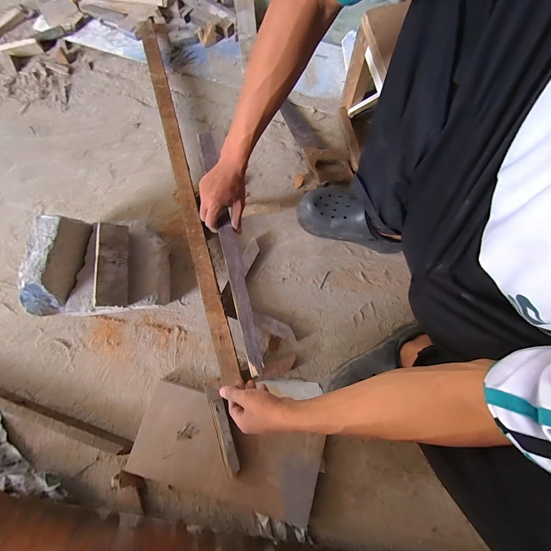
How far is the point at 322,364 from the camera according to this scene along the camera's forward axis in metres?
0.54

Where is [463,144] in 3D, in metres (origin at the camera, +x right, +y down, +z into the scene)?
(0.206, -0.143, 0.261)

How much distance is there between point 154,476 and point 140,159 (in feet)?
2.41

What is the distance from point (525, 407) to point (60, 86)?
1101 millimetres

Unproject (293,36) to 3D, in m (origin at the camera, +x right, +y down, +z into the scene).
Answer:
(0.021, -0.285, 0.284)

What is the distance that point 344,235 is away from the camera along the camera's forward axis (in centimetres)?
55.5

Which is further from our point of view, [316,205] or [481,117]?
[316,205]

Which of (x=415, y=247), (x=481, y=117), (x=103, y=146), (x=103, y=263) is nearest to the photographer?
(x=481, y=117)

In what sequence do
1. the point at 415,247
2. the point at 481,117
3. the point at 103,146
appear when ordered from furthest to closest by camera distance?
the point at 103,146
the point at 415,247
the point at 481,117

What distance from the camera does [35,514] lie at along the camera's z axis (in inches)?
17.80

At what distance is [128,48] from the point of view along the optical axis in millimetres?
682

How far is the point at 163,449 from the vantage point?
49.0 centimetres

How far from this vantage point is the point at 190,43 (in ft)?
2.24

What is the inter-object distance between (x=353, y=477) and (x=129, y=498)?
1.491 ft

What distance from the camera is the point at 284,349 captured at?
544 millimetres

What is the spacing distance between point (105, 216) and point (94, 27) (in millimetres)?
568

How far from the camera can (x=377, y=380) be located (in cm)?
30.6

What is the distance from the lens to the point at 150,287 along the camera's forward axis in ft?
1.67

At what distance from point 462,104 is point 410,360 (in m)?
0.38

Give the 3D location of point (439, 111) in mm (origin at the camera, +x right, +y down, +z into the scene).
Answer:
(178, -178, 259)

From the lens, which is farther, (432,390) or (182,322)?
(182,322)

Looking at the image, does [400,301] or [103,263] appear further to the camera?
[400,301]

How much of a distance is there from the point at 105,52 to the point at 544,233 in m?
1.04
